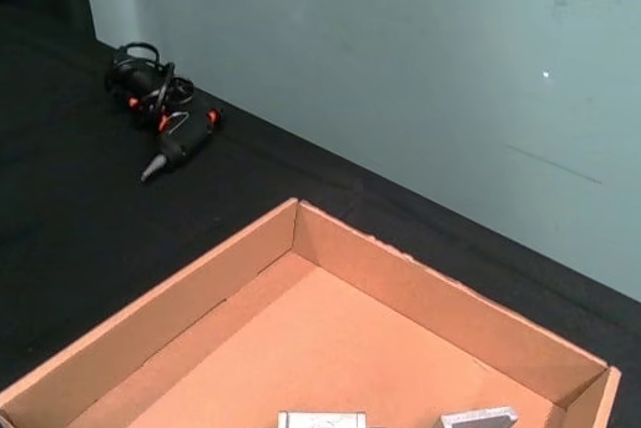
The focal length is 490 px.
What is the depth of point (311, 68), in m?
0.739
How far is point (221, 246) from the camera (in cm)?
27.0
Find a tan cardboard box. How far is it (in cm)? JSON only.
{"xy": [303, 315], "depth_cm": 29.3}
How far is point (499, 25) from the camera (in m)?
0.548
